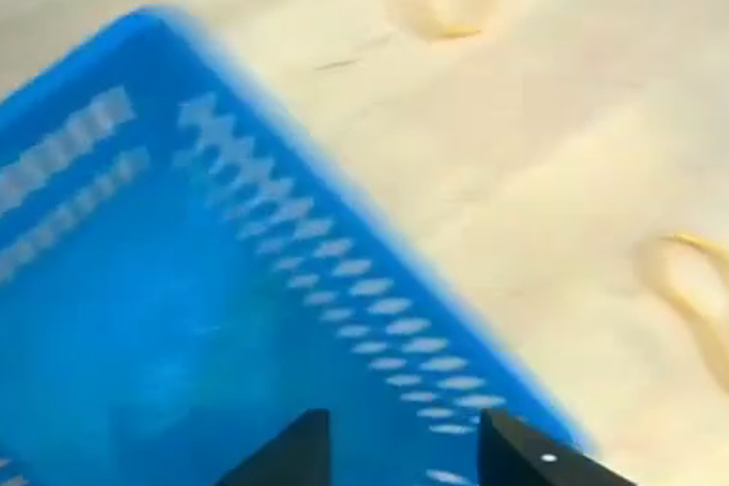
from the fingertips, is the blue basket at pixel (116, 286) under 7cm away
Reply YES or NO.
NO
